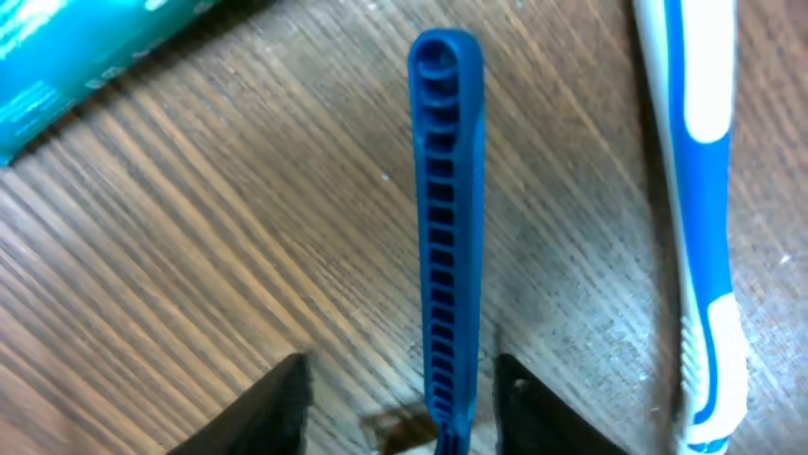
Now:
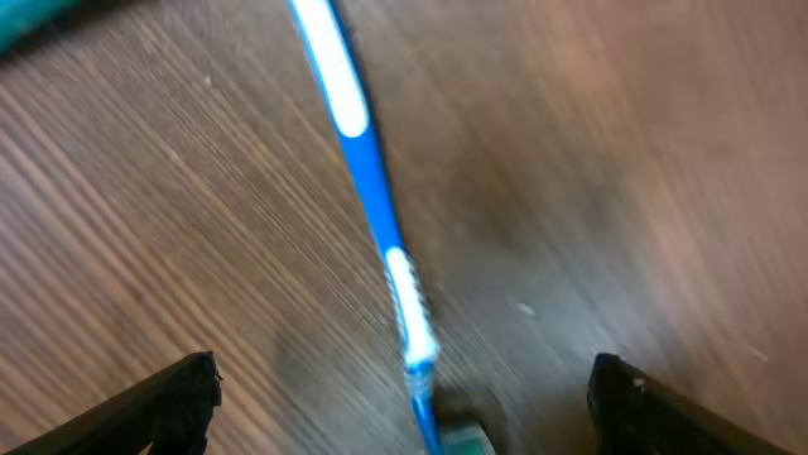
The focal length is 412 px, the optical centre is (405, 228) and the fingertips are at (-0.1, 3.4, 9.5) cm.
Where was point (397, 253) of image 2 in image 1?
[724, 300]
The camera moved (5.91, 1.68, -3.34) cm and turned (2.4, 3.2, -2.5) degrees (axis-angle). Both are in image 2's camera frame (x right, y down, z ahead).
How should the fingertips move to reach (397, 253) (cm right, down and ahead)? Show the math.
In image 1: (724, 300)
Lens distortion: small
With the camera's turn undone = (724, 300) rotated by (-2.4, -3.2, 2.5) degrees = (688, 328)
Disparity in x = 688 − 397 = 291 px
Pixels from centre = 688 − 405 = 283 px
Depth = (focal length × move right − pixels from centre × move ahead) / disparity = (412 × 5.91 − 283 × (-3.34)) / 291 = (2434.92 − (-945.22)) / 291 = 3380.14 / 291 = 11.6 cm
Right of the camera = (x − centre x) × depth / focal length = (397 − 405) × 11.6 / 412 = -0.2 cm
Down from the camera = (y − centre y) × depth / focal length = (253 − 228) × 11.6 / 412 = 0.7 cm
Offset = (right, down, depth) − fingertips = (-0.2, 0.7, 11.6) − (-0.1, 3.4, 9.5) = (-0.1, -2.7, 2.1) cm
If I closed now, would that point be between the fingertips? no
